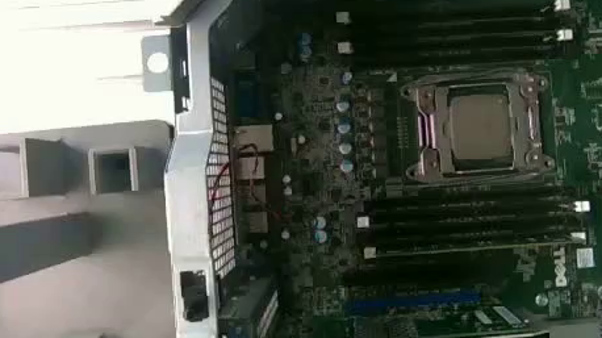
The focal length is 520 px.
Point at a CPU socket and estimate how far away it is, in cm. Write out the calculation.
Position in the image: (479, 128)
Edge pixels: (418, 131), (539, 123)
Span in pixels = √((539 − 418)² + (131 − 123)²) = 121 px
Real span ≈ 8.3 cm
Distance from the camera = focal length × real span ÷ span in pixels = 520 × 8.3 ÷ 121 = 35.7 cm
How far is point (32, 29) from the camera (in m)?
0.375
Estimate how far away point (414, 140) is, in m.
0.357
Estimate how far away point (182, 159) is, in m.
0.208
